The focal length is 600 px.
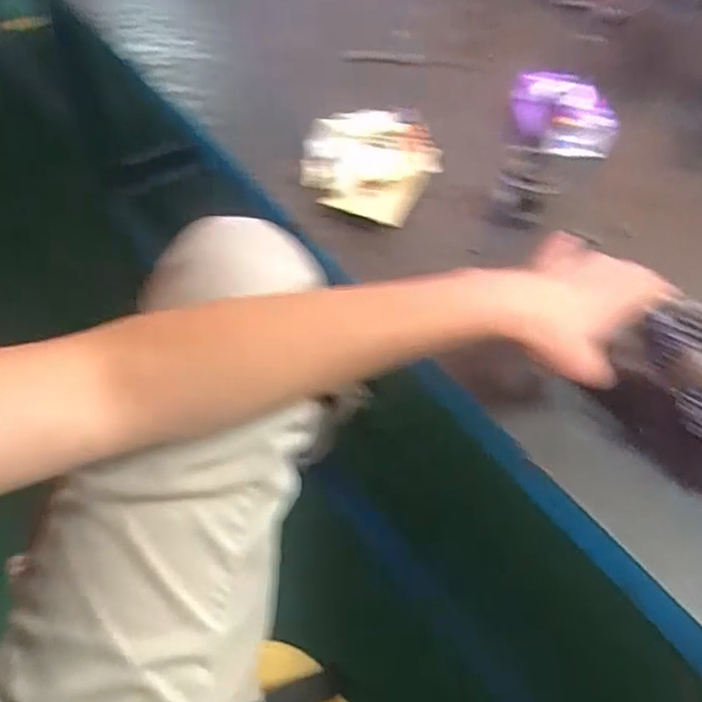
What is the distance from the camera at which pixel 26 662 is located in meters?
0.39

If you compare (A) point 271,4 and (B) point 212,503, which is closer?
(B) point 212,503

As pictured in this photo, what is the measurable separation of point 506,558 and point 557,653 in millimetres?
119

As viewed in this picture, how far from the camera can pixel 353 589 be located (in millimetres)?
821

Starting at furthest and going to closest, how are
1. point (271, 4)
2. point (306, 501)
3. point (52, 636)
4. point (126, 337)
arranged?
point (271, 4)
point (306, 501)
point (52, 636)
point (126, 337)

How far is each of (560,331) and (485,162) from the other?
315mm

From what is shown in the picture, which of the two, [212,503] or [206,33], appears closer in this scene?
[212,503]

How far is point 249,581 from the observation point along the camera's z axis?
432 mm

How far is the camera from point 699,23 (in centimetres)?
102.8

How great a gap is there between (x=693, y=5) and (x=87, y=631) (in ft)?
4.04

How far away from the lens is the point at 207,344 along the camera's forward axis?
0.35m

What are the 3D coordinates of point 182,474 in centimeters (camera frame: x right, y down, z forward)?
(-11.0, 8.1, 39.3)

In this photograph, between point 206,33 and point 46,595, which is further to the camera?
point 206,33

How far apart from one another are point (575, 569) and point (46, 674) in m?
0.58

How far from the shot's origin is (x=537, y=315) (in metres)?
0.40

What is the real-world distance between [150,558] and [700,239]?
0.59 meters

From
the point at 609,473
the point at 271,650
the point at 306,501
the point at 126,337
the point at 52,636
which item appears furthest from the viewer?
the point at 306,501

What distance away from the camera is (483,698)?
2.434 ft

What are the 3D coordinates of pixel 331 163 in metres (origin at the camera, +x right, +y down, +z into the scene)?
(-0.020, -0.193, 0.618)

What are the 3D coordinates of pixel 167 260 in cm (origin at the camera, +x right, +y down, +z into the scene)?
(-13.5, -6.7, 44.2)

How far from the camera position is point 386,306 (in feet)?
1.25

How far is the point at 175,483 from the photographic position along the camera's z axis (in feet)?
1.29

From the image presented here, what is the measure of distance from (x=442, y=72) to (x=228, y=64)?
29.8cm
